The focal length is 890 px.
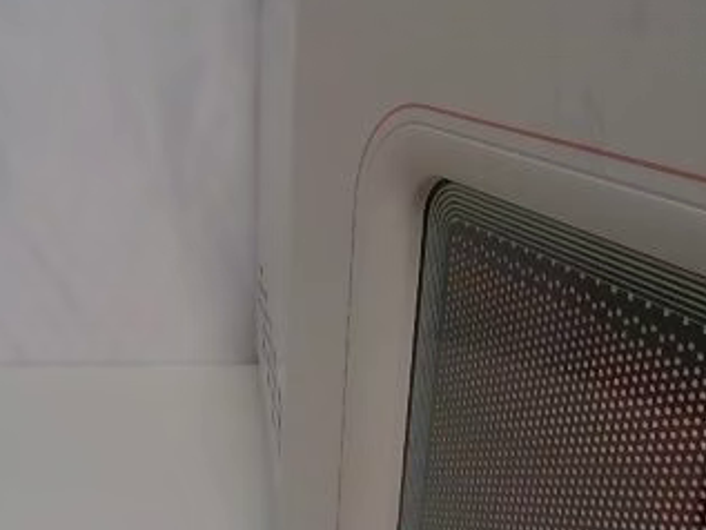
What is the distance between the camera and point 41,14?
48.6cm

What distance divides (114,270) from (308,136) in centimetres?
33.1

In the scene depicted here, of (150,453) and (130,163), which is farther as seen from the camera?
(130,163)

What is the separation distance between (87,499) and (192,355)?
16.9 cm

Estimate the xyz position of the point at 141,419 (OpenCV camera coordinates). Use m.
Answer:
(-0.119, 0.087, 0.485)

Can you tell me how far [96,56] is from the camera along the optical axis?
0.50 meters

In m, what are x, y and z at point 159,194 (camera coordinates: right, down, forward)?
(-0.116, -0.041, 0.529)

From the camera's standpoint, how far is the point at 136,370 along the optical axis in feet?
1.79

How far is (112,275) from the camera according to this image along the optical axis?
54.0 centimetres

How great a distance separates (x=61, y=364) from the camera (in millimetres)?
551

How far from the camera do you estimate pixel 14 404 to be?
49.1 centimetres

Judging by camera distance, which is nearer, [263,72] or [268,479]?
[268,479]

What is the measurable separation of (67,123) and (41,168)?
0.03 meters

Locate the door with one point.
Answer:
(662, 246)

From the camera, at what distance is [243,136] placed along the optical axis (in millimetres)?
525

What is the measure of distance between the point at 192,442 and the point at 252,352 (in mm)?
114

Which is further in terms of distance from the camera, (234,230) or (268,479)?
(234,230)

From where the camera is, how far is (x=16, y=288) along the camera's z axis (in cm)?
53.4
